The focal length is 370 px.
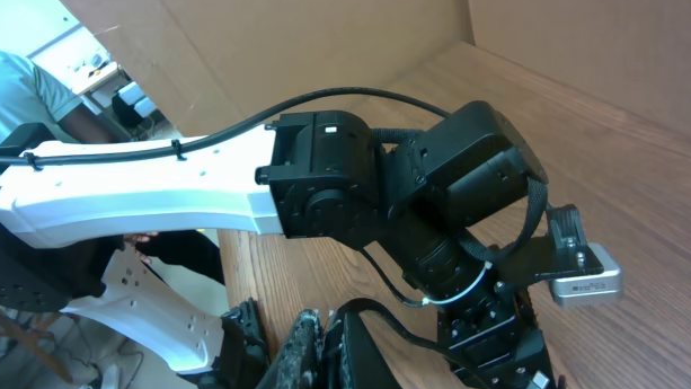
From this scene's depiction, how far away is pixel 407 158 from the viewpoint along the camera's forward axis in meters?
0.249

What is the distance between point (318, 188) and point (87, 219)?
0.530 ft

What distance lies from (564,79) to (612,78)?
0.109m

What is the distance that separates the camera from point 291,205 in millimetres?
223

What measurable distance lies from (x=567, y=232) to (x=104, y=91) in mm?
3101

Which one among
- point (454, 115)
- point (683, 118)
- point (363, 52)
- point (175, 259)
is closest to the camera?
point (454, 115)

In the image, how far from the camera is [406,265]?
10.64 inches

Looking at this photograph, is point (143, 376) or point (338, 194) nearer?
point (338, 194)

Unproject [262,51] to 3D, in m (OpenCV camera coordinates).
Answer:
(-0.194, -0.333, 0.847)

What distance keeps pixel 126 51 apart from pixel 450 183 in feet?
2.590

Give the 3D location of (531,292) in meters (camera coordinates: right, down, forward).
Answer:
(0.260, 0.137, 0.512)

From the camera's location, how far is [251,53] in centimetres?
84.2

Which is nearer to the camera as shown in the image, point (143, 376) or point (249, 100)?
point (249, 100)

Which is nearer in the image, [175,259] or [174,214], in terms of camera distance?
[174,214]

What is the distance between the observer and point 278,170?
0.714 feet

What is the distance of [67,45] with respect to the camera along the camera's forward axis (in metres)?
3.030

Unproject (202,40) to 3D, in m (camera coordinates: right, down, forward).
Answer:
(-0.311, -0.336, 0.787)

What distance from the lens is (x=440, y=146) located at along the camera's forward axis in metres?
0.231

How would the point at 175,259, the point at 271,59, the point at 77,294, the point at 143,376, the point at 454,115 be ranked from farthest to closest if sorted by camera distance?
the point at 143,376 → the point at 175,259 → the point at 271,59 → the point at 77,294 → the point at 454,115

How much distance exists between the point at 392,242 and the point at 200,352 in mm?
308

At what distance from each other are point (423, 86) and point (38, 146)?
834mm

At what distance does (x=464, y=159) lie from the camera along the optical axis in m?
0.218

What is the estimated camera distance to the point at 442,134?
234 mm
